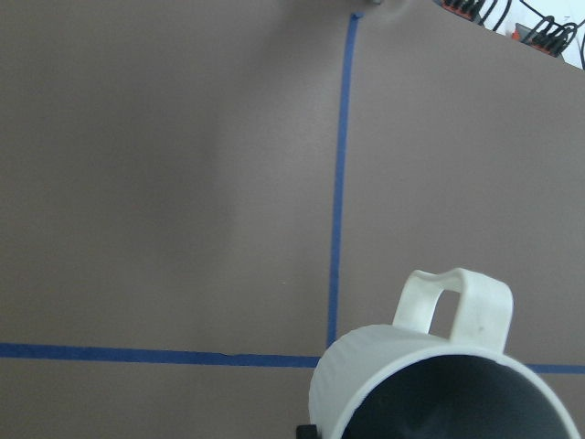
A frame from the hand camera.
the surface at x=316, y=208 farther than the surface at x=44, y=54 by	0.074 m
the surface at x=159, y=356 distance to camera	0.337 m
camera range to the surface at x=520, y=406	0.173 m
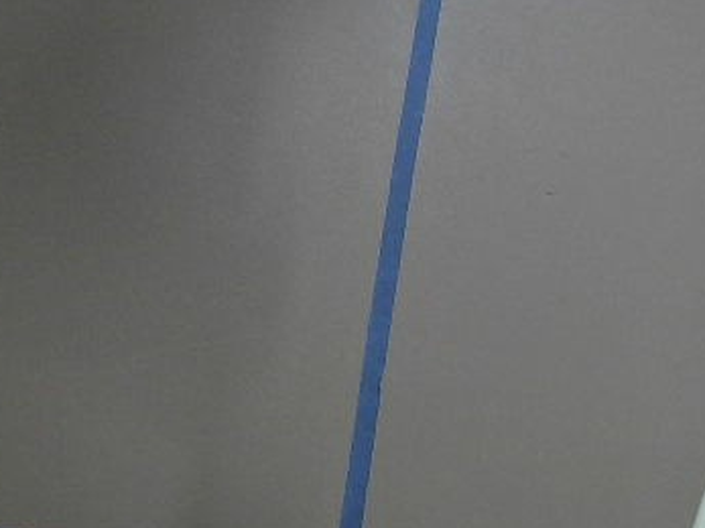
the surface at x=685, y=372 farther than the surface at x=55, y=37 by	0.078 m
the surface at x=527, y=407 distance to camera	0.422 m
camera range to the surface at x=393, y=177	0.415 m
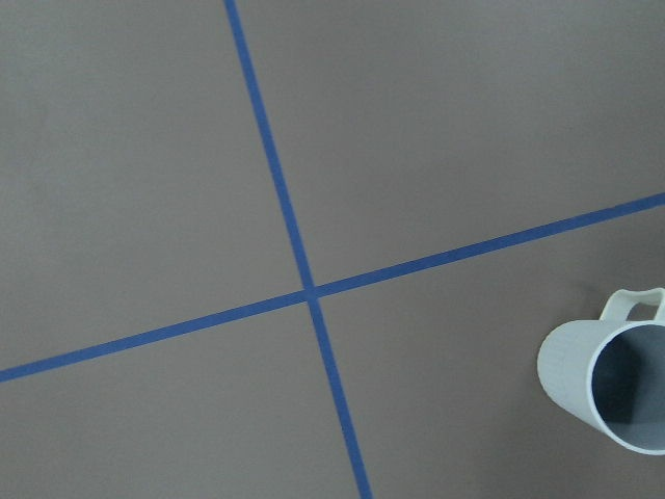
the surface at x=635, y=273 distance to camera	0.400 m
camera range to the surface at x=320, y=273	0.409 m
